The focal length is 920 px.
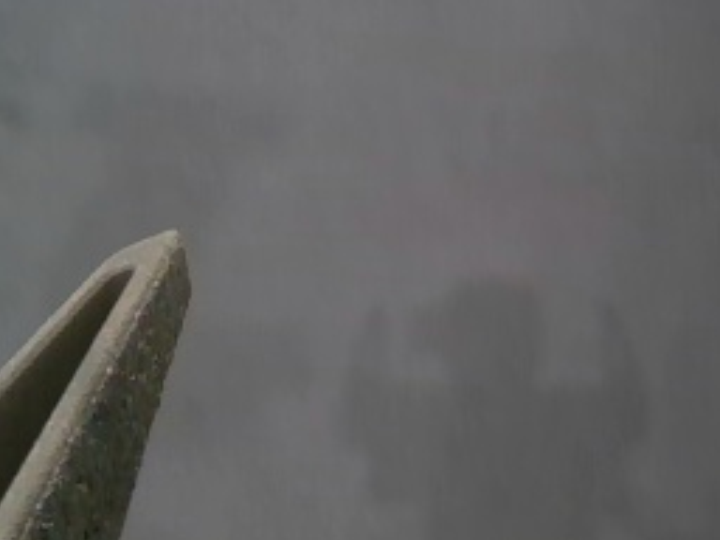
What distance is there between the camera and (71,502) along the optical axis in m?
0.090

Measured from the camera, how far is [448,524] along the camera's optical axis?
0.381 metres

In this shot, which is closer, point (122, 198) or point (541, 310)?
point (541, 310)

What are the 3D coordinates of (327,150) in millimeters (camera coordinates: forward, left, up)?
(468, 15, 60)

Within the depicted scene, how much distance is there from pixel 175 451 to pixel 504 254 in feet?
0.575

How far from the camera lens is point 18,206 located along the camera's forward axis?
0.460 m

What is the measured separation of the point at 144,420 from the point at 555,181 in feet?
1.208

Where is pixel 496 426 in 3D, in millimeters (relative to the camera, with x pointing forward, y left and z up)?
(399, -61, -69)

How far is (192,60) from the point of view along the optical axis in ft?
1.635

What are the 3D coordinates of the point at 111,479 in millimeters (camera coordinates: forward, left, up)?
(101, 26, -23)

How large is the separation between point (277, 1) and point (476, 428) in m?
0.265

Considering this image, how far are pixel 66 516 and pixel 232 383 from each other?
327mm

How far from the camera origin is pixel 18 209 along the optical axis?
0.460m

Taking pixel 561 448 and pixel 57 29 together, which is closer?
pixel 561 448

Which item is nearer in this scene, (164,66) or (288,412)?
(288,412)

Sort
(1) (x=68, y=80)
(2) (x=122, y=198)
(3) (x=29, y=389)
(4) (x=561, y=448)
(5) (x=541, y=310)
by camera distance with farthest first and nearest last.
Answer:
(1) (x=68, y=80) → (2) (x=122, y=198) → (5) (x=541, y=310) → (4) (x=561, y=448) → (3) (x=29, y=389)

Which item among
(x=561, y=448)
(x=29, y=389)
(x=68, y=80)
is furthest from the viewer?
(x=68, y=80)

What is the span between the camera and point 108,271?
0.118 meters

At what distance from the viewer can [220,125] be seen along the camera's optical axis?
478 millimetres

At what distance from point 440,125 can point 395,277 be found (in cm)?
9.1

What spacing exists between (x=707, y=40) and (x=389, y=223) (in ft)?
0.688

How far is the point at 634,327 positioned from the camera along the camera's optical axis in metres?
0.416

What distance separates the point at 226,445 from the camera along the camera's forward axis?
401 millimetres
